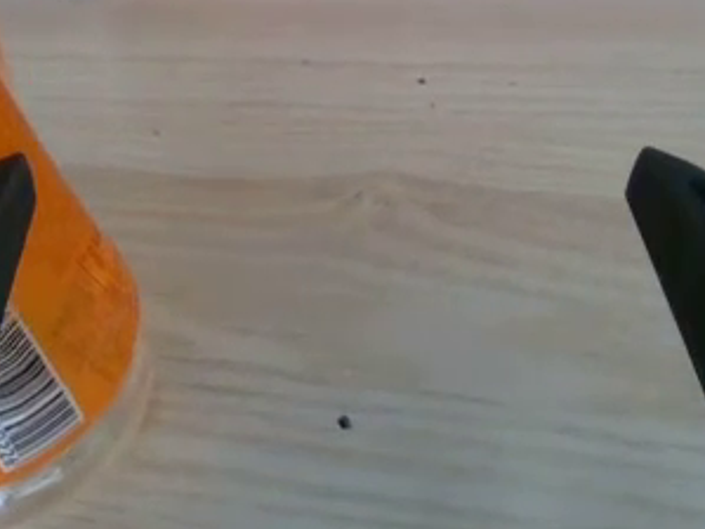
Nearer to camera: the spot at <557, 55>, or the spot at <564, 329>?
spot at <564, 329>
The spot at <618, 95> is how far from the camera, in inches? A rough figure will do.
9
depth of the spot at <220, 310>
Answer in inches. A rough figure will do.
7
